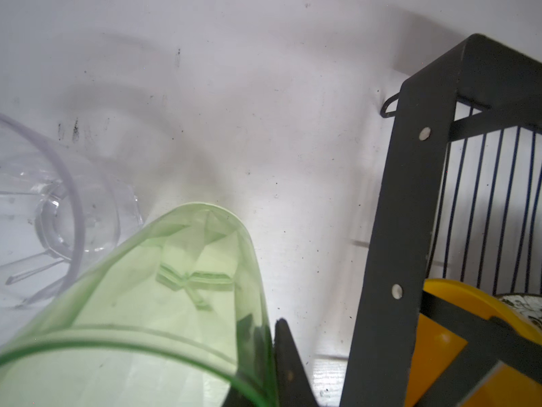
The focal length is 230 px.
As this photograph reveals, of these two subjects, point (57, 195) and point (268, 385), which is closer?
point (268, 385)

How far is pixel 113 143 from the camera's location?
0.533 ft

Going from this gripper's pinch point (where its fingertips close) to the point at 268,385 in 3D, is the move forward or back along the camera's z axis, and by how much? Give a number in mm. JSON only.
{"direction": "back", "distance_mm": 24}

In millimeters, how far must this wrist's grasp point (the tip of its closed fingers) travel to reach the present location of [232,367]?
21

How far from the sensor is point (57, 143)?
0.155m

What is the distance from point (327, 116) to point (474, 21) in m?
0.186

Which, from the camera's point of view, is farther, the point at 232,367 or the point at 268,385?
the point at 232,367

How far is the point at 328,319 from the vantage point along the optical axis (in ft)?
0.641

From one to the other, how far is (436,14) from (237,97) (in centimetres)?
21.0

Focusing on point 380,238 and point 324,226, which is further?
point 324,226

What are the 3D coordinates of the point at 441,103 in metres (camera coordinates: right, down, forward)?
(0.104, -0.057, 0.140)

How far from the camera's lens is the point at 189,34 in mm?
173

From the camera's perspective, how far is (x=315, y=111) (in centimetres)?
19.3

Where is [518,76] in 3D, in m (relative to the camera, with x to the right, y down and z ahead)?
(0.174, -0.083, 0.161)

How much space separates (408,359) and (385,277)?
0.043 meters

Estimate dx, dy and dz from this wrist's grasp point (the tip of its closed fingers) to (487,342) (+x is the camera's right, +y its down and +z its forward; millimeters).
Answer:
(93, 6, 4)

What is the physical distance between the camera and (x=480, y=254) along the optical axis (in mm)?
222

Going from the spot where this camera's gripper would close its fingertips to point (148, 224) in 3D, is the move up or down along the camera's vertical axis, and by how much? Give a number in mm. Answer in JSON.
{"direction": "up", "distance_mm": 35}

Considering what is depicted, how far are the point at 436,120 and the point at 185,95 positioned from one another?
0.172 m

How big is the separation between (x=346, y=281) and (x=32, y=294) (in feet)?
0.758

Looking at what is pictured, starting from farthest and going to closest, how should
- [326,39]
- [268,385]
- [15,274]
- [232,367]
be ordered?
[326,39]
[15,274]
[232,367]
[268,385]

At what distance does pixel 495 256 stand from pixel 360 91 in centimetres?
19.8

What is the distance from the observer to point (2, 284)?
0.491ft

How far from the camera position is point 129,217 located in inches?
6.48

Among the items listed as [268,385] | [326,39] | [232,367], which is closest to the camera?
[268,385]

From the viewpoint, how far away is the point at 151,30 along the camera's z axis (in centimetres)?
16.7

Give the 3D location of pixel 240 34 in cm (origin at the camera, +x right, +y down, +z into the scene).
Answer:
(-2.5, -12.7, 18.0)
